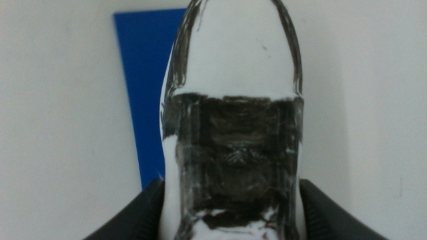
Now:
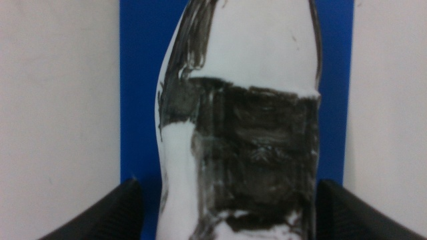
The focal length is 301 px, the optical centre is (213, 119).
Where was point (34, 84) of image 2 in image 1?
[86, 82]
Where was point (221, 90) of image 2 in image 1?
moved
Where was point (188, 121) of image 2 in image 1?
moved
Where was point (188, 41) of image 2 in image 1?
moved
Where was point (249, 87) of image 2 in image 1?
moved
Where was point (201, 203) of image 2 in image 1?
moved
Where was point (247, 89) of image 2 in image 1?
moved
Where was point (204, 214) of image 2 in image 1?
moved
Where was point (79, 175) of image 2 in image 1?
[117, 148]
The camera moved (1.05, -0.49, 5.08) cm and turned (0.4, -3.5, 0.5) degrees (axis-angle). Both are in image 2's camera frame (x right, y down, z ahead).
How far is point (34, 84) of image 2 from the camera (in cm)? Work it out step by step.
In image 1: (86, 82)
Lens distortion: small
Without the rotation = (86, 82) rotated by (-0.4, 3.5, -0.5) degrees = (107, 86)
Parallax in x = 107 - 34 = 73 px
Pixels from centre = 107 - 213 = -106 px
Depth = (focal length * move right - pixels from centre * move ahead) / parallax = (301 * 1.05 - (-106) * 5.08) / 73 = (316.05 - (-538.48)) / 73 = 854.53 / 73 = 11.7 cm
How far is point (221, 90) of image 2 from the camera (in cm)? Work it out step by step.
In image 1: it moved, so can't triangulate
Depth by eye ~ 8.6 cm
